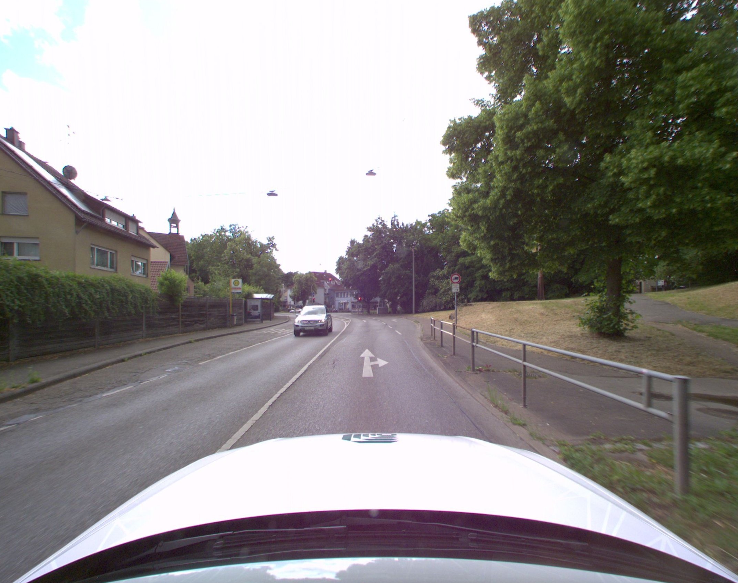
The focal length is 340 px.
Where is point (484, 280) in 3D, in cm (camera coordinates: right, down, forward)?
(1505, -135, 4402)

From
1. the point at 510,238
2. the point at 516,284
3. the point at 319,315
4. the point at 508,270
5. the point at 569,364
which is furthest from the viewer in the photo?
the point at 516,284

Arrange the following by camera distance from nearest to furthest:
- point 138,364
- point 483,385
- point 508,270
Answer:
1. point 483,385
2. point 138,364
3. point 508,270

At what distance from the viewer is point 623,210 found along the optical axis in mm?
8422

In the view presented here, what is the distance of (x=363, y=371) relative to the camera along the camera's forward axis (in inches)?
314

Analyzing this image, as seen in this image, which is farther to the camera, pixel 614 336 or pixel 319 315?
pixel 319 315

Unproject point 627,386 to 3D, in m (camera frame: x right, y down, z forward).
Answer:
(4.84, 1.76, 6.26)

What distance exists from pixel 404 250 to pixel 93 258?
40145mm

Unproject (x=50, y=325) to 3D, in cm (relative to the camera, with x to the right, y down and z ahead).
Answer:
(-929, 99, 963)

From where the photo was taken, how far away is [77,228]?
19800 millimetres

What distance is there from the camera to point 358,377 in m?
7.29

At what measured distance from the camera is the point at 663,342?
9801 millimetres

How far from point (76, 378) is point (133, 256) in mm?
23396

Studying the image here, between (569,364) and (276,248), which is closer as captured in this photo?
(569,364)

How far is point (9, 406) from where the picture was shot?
5131 millimetres

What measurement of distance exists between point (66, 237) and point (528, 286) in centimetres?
4206

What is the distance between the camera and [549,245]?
10.7 metres

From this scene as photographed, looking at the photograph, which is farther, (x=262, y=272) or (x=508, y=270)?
(x=262, y=272)

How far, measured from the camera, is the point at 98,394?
6166 millimetres

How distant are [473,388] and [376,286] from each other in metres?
54.6

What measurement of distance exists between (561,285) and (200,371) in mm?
38993

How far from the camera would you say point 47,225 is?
63.3ft

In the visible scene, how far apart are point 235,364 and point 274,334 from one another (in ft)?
37.3
